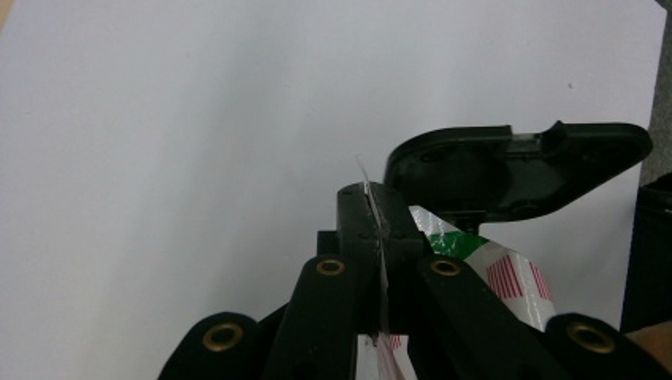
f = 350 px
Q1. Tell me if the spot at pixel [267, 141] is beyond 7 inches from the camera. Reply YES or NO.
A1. YES.

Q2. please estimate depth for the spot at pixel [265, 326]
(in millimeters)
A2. Estimated at 64 millimeters.

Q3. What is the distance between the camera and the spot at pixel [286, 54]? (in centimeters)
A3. Roughly 26.6 centimeters.

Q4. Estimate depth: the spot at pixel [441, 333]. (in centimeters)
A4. Somewhere near 6.0 centimeters.

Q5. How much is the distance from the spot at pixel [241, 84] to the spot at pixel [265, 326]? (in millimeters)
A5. approx 235 millimeters

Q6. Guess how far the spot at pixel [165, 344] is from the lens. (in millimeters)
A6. About 244 millimeters.

